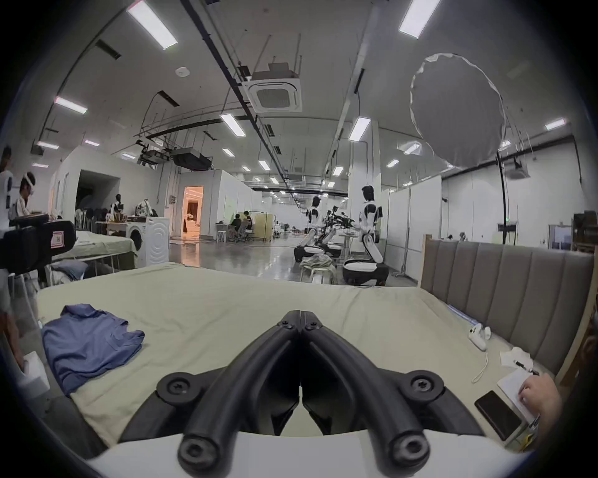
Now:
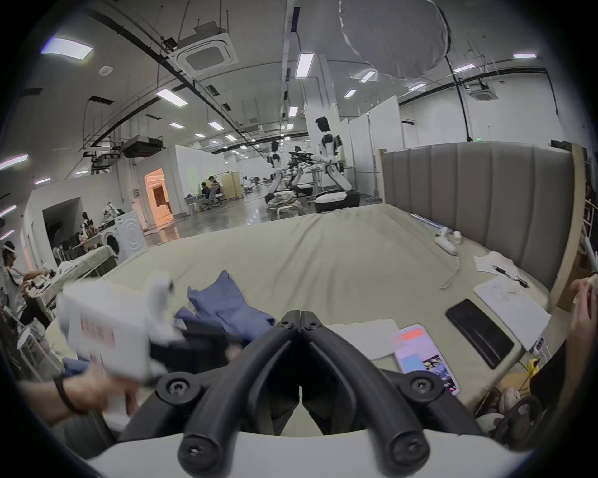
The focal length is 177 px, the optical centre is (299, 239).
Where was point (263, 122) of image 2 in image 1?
[307, 173]
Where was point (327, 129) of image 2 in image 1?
[371, 198]
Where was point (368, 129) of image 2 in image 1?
[407, 204]
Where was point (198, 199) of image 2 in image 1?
[228, 229]
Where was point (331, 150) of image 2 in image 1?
[371, 220]
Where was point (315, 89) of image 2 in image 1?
[363, 154]
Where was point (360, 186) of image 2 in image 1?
[388, 259]
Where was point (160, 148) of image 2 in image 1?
[207, 167]
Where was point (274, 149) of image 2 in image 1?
[314, 205]
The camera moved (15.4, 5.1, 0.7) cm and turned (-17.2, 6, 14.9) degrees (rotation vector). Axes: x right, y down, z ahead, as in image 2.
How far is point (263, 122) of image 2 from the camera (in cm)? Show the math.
In image 1: (307, 173)
Lens distortion: too large to triangulate
Depth by eye ≈ 729.0 cm
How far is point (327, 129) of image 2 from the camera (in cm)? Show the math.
In image 1: (371, 198)
Lens distortion: too large to triangulate
Depth by eye ≈ 231.9 cm
